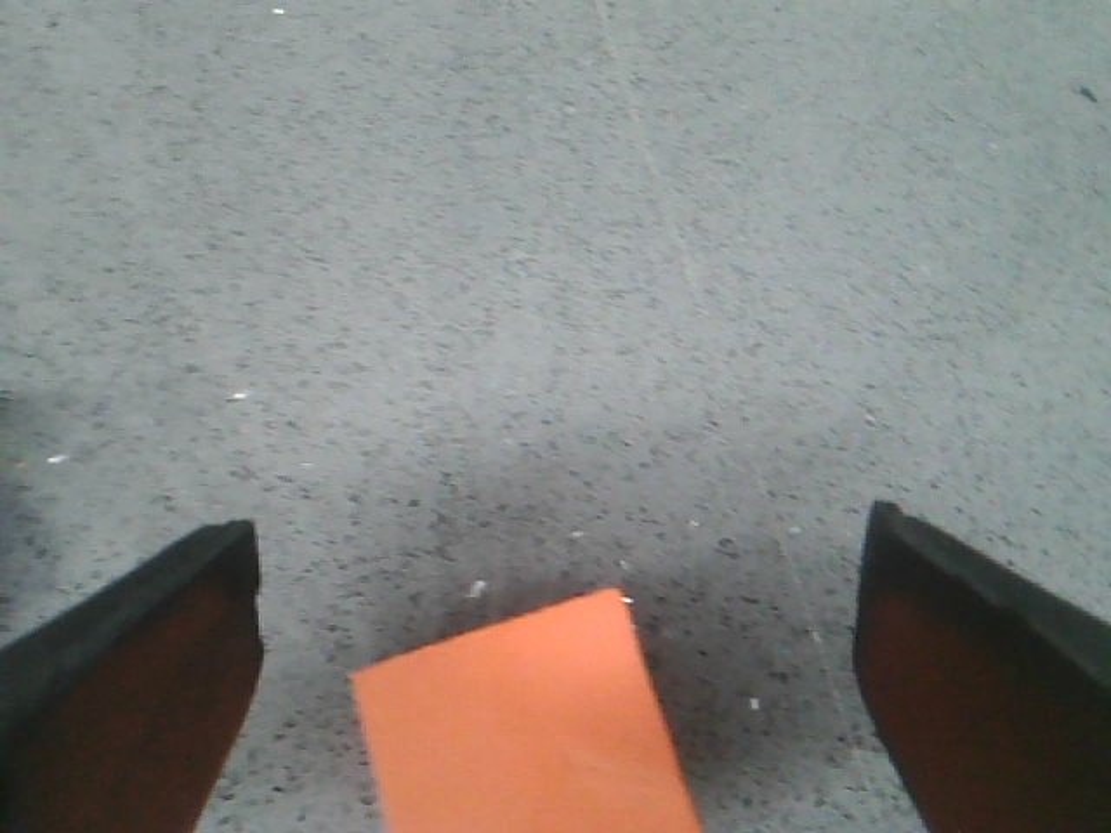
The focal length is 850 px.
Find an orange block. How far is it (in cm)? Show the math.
Position in the image: (523, 724)
Edge pixels: (382, 795), (658, 708)
Size in pixels = √((658 − 382)² + (795 − 708)²) = 289 px
Real size ≈ 5.6 cm
Distance = focal length × real size / size in pixels = 850 × 5.6 / 289 = 16.5 cm
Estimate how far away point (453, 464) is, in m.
0.26
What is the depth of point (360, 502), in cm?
25.2
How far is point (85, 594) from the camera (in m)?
0.23
